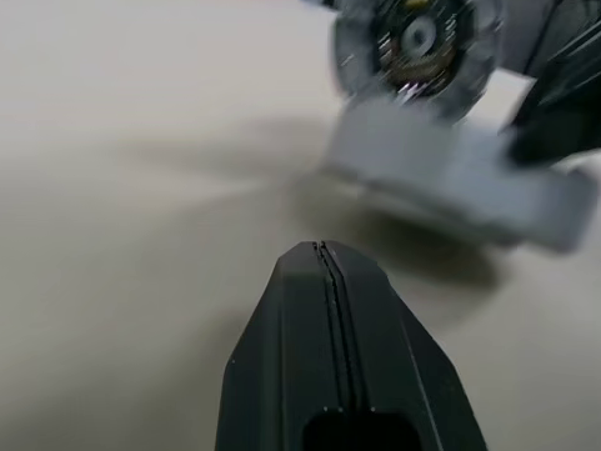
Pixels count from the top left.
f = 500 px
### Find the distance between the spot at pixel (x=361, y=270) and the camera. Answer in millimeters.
79 mm.

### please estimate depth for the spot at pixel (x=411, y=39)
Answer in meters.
0.175 m.

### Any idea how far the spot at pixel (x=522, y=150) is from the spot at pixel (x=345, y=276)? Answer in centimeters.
9.3 cm.

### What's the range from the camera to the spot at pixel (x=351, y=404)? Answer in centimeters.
5.8 cm.

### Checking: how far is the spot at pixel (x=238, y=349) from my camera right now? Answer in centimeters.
6.9 cm.

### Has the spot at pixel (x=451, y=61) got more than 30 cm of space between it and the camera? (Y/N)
N.

